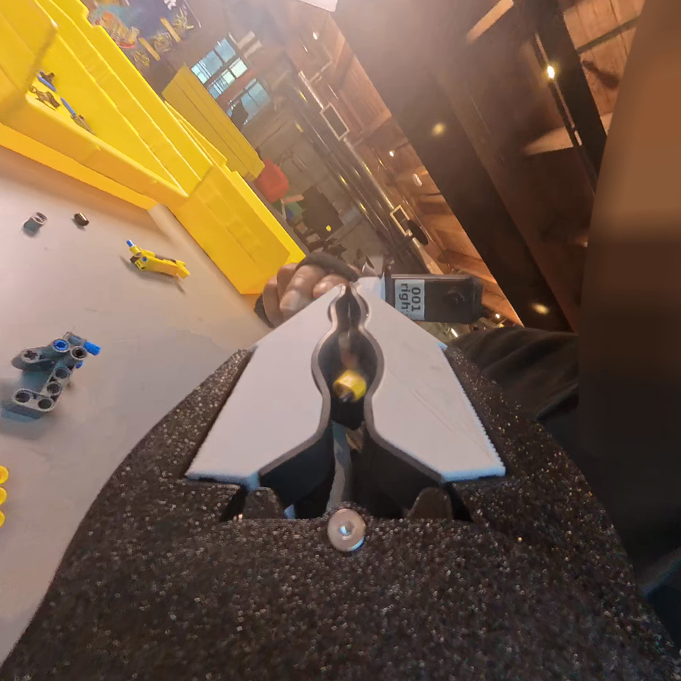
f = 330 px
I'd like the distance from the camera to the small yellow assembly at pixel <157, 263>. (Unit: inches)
I'd say 12.9 in.
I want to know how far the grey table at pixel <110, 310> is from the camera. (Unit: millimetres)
The camera is 247 mm from the grey table at pixel <110, 310>.
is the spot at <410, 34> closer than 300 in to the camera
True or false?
true
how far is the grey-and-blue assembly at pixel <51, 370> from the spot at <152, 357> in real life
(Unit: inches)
I get 2.9 in.
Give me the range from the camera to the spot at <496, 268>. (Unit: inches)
177.2 in, roughly.
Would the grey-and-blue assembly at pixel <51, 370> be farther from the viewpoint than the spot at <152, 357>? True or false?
false
